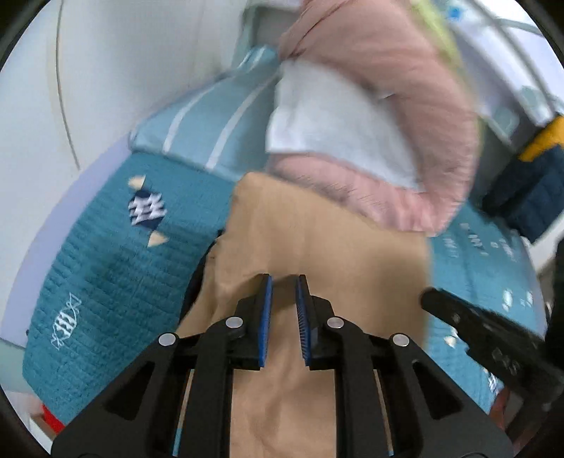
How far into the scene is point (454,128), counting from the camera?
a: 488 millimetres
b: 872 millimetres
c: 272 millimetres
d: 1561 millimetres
c
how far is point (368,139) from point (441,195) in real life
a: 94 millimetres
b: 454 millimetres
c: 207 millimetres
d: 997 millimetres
c
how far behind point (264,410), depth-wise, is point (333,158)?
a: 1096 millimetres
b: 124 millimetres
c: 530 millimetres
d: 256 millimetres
d
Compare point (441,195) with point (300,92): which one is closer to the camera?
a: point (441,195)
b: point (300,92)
b
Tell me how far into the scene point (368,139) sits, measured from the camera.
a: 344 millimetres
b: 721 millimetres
a
